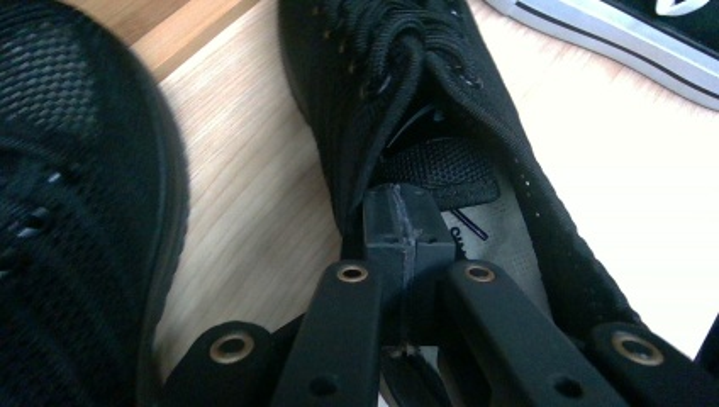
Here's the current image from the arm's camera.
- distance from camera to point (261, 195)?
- approximately 19.5 centimeters
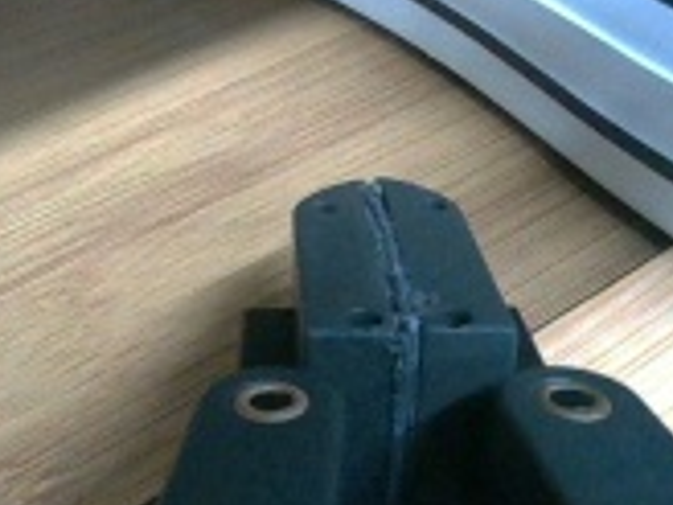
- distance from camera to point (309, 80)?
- approximately 14.0 centimeters
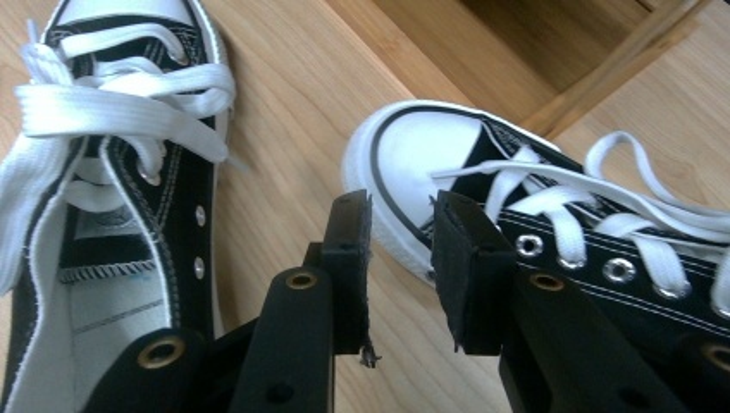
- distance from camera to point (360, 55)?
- approximately 24.1 centimeters
